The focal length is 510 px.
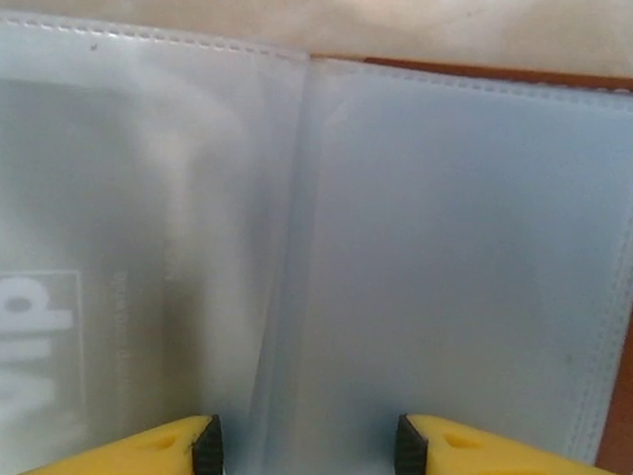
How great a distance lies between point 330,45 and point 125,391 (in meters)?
0.069

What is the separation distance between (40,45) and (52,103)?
0.034ft

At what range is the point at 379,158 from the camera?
7.9 cm

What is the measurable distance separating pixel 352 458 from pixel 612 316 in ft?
0.162

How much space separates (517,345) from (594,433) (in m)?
0.021

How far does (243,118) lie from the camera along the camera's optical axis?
0.263 ft

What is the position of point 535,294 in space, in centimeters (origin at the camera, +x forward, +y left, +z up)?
(8.1, -3.5, -0.9)

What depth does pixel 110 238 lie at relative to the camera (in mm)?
83

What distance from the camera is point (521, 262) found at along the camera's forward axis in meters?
0.080

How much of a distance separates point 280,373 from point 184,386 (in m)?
0.018

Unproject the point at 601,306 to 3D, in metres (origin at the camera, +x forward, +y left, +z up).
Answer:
(0.081, -0.045, -0.011)

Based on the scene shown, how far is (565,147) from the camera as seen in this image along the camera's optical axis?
77 millimetres

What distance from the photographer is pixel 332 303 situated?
83 mm

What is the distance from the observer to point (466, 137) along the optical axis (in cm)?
7.8

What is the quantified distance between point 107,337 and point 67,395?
0.044 feet

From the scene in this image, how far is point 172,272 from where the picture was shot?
8.4cm

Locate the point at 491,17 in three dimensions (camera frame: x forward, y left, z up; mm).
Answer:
(84, -29, 36)

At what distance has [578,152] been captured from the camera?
0.077 meters
